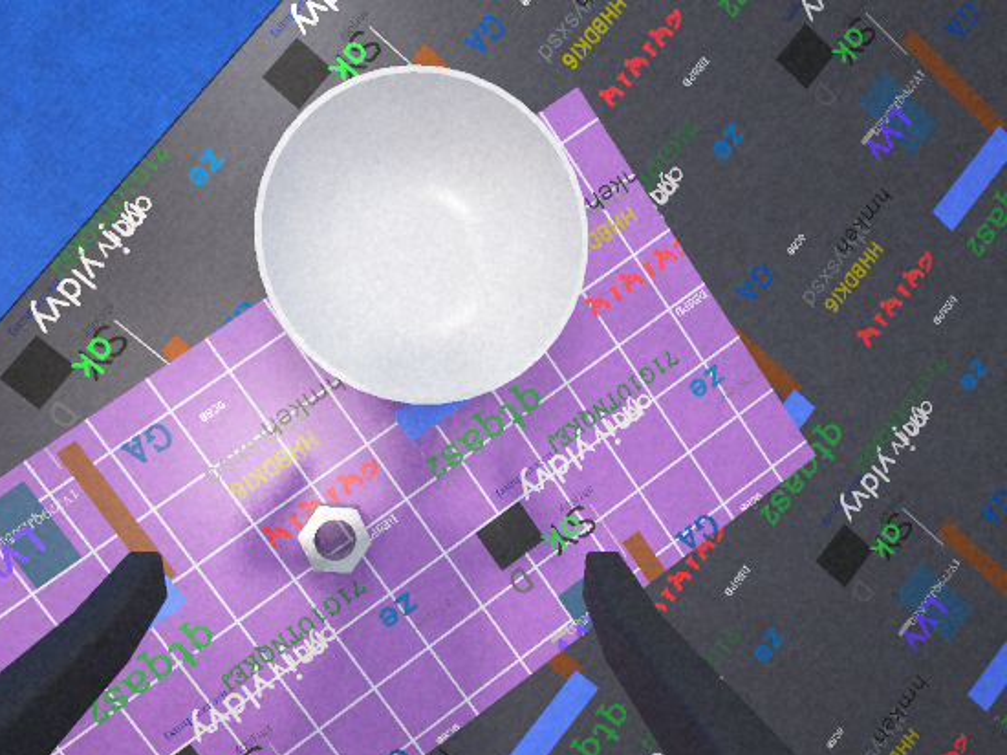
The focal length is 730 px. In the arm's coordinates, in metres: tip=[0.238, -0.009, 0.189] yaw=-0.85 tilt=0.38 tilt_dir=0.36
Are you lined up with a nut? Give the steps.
Nut: pixel (341, 559)
Going straight down, the gripper lands at: (344, 480)
Gap right in the image: about -0.003 m
Gap up in the image: about -0.038 m
Image right, in the arm's axes = (cos(yaw), sin(yaw)) = (cos(-0.85), sin(-0.85)) = (0.660, -0.751)
Image up, in the arm's axes = (-sin(yaw), cos(yaw)) = (0.751, 0.660)
Move = gap right * image right + gap up * image up = -0.003 * (0.660, -0.751) + (-0.038) * (0.751, 0.660) = (-0.031, -0.023) m
Target = tip + move = (0.238, -0.009) + (-0.031, -0.023) = (0.207, -0.032) m
Length of the move = sqrt((-0.031)^2 + (-0.023)^2) = 0.039 m
Lined up (within 0.02 m)? 0.039 >= 0.02, so no
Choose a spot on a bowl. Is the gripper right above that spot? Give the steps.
Bowl: pixel (422, 235)
Going straight down, the gripper lands at: (344, 480)
Gap right in the image: about 0.041 m
Gap up in the image: about 0.128 m
Image right, in the arm's axes = (cos(yaw), sin(yaw)) = (cos(-0.85), sin(-0.85)) = (0.660, -0.751)
Image up, in the arm's axes = (-sin(yaw), cos(yaw)) = (0.751, 0.660)
Move = gap right * image right + gap up * image up = 0.041 * (0.660, -0.751) + 0.128 * (0.751, 0.660) = (0.123, 0.054) m
Target = tip + move = (0.238, -0.009) + (0.123, 0.054) = (0.361, 0.045) m
Length of the move = sqrt(0.123^2 + 0.054^2) = 0.134 m
Lined up (within 0.02 m)? 0.134 >= 0.02, so no
